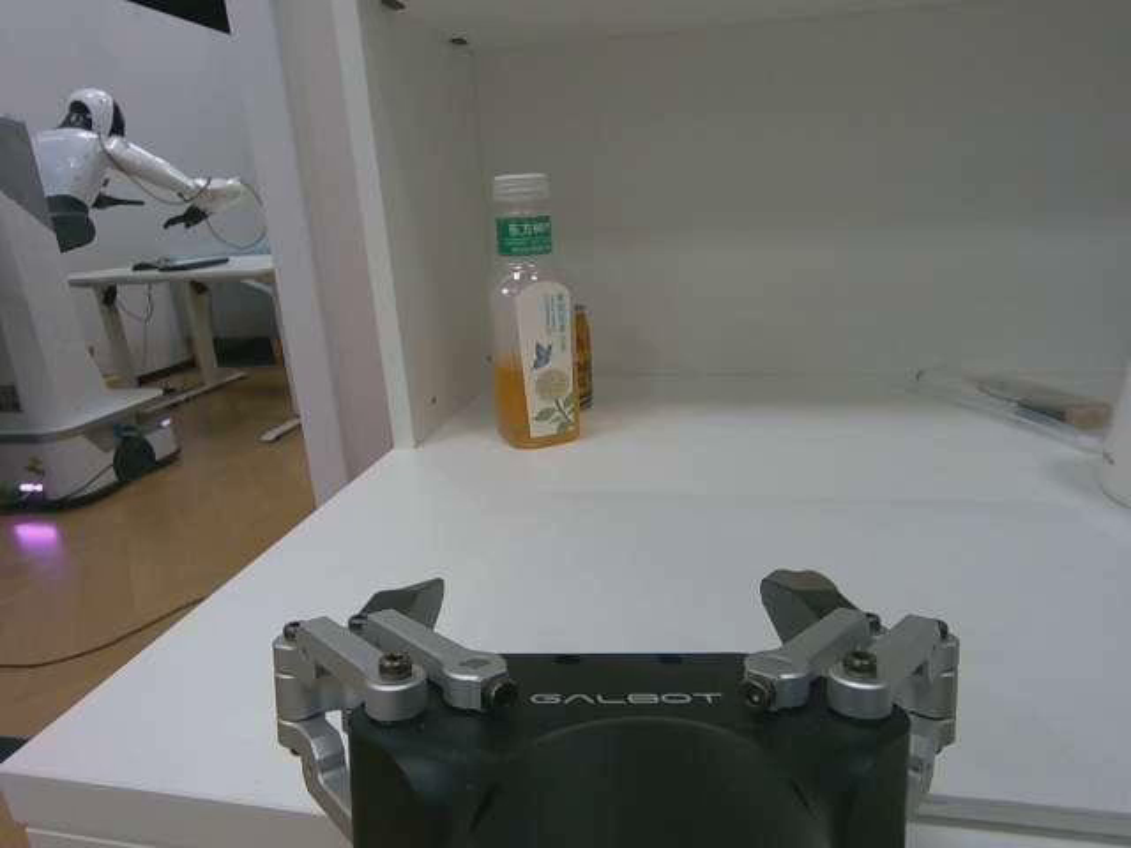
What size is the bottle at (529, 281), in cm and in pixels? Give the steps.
True span ≈ 20.0 cm
Endpoints: (523, 176), (539, 445)
Span in the image = √((539 − 523)² + (445 − 176)²) = 269 px
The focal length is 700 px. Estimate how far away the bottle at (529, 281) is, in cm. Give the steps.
Distance from the camera = focal length × true span / span in the image = 700 × 20.0 / 269 = 52.0 cm
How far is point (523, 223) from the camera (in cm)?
50.3
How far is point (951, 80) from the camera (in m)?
0.605
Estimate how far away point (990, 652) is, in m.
0.278
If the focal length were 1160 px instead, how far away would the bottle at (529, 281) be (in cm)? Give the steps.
Distance from the camera = focal length × true span / span in the image = 1160 × 20.0 / 269 = 86.2 cm
